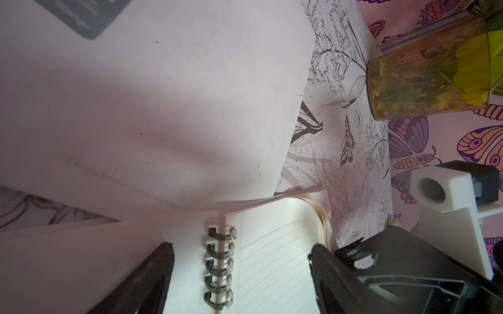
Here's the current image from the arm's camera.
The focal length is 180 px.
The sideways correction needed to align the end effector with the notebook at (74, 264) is 0.070 m left.
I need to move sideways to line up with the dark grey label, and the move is 0.067 m left.
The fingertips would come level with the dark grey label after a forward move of 0.030 m.
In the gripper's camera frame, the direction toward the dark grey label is up.
